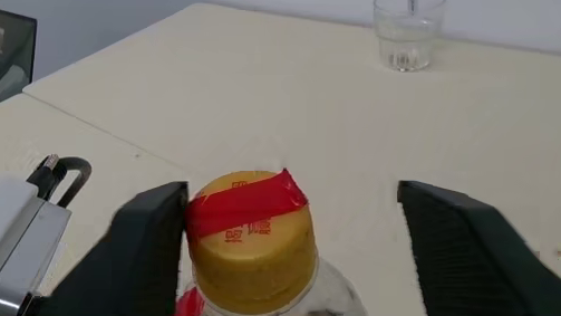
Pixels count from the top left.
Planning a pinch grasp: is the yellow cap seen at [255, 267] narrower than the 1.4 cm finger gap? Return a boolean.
False
